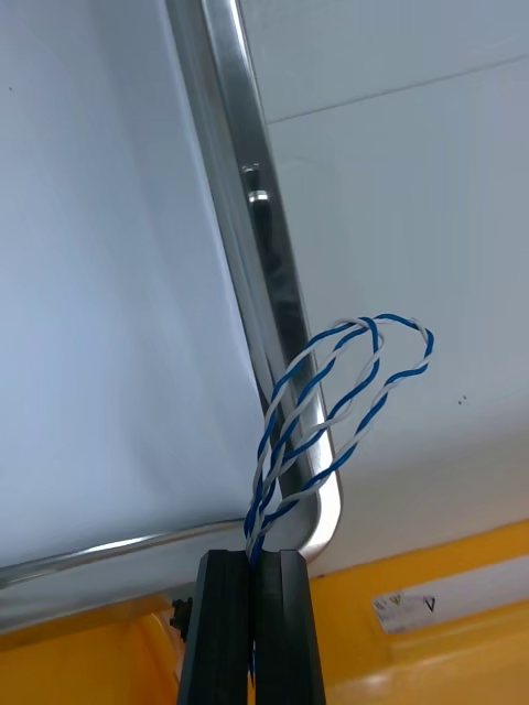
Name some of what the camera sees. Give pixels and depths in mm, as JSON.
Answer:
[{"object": "metal tray", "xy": [255, 263], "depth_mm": 158}, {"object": "light table", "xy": [419, 166], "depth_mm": 178}]

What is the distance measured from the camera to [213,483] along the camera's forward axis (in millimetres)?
209

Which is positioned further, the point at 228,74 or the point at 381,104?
the point at 381,104

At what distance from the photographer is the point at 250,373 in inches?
7.69

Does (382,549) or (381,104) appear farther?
(382,549)

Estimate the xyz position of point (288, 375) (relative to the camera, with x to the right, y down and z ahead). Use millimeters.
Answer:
(12, 8, 160)

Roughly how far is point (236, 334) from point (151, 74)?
10.4 centimetres

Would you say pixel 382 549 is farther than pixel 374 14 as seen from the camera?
Yes

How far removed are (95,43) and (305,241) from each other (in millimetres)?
105

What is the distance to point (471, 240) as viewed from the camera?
0.189 meters

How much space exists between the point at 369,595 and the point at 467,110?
0.223m

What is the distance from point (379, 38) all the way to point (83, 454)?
21.2 centimetres

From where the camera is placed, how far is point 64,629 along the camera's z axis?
195 millimetres

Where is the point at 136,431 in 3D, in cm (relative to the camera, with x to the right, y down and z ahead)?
(-5.4, 3.6, 19.9)

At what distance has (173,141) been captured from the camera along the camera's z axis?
0.542 ft

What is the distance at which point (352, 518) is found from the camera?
226 millimetres

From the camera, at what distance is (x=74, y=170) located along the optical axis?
0.542 feet

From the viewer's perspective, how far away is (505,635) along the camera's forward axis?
0.554 ft
